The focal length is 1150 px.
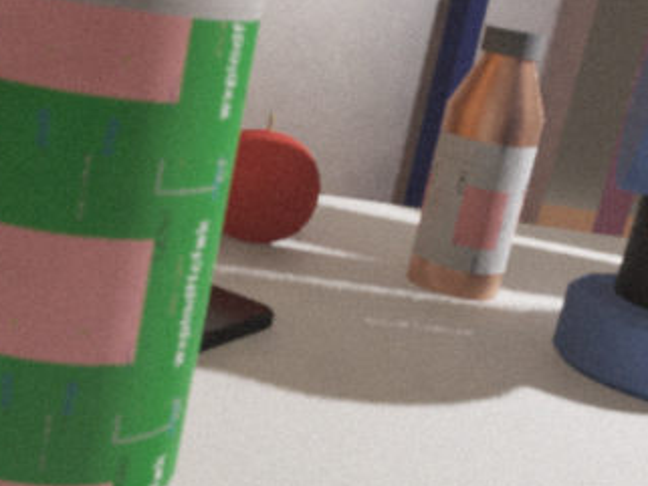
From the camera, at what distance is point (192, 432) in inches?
15.61

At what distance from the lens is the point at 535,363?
550 millimetres

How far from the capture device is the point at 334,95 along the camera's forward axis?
2769 millimetres

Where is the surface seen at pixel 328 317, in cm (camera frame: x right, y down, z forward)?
(0.1, 3.5, 55.1)

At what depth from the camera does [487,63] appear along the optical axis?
0.613 metres

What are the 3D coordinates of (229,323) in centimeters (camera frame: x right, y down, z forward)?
(-4.0, 3.4, 48.8)

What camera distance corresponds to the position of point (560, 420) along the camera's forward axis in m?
0.487

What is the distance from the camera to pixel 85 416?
0.789ft

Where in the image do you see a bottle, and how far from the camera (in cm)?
[481, 170], 61.2 cm

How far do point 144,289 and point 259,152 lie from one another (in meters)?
0.388

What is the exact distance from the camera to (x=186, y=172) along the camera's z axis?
23.7cm

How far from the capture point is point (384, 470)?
40.3 cm
